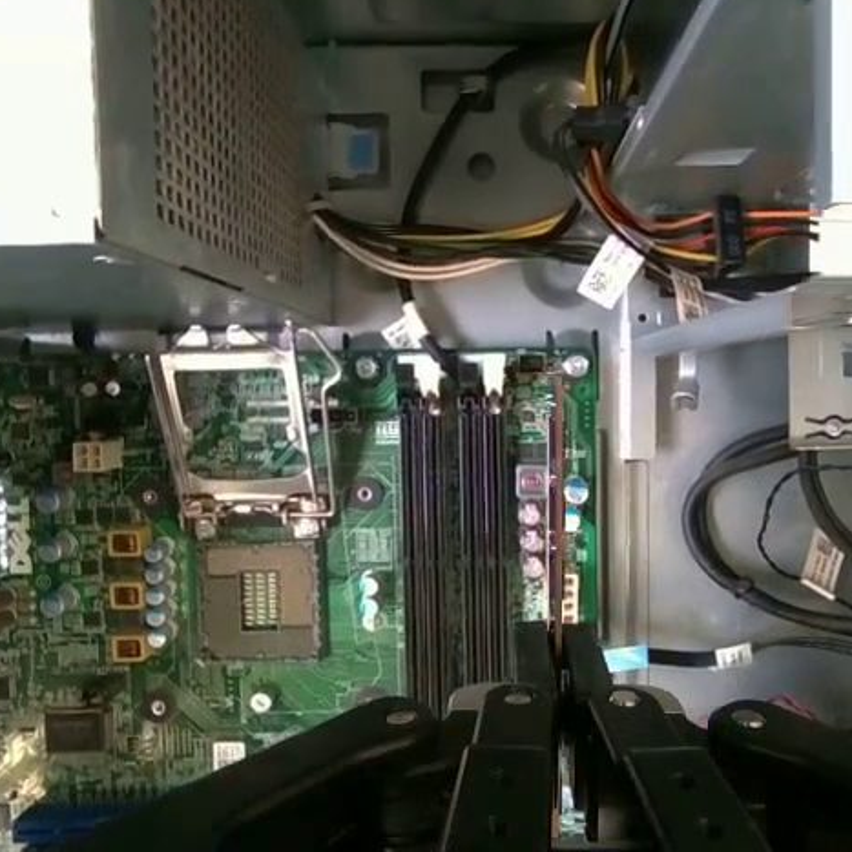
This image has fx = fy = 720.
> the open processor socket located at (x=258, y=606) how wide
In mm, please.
about 39mm
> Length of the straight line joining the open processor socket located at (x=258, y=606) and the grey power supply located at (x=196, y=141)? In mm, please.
about 165mm
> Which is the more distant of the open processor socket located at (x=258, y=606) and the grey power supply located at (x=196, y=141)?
the open processor socket
